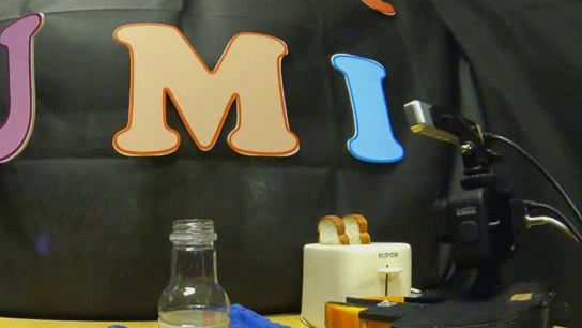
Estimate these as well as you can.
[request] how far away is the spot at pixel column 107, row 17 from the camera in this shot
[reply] Its depth is about 0.586 m.
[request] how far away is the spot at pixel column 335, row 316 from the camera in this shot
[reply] Its depth is about 0.267 m.
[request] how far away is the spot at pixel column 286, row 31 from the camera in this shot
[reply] Its depth is about 0.736 m.
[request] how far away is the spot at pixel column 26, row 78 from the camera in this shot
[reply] Its depth is about 0.404 m.
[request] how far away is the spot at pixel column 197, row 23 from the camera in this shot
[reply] Its depth is about 0.656 m.
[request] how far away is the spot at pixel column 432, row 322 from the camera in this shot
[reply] Its depth is about 0.186 m.
